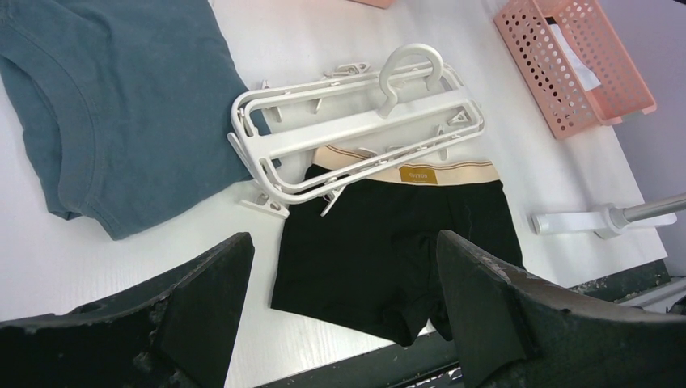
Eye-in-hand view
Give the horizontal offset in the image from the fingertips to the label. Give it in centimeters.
right by 9 cm

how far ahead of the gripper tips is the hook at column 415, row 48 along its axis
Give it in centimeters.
around 26 cm

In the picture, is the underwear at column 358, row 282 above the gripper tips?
no

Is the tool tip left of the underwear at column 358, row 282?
yes

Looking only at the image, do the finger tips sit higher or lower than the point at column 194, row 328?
higher

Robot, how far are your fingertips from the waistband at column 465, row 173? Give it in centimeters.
around 40 cm

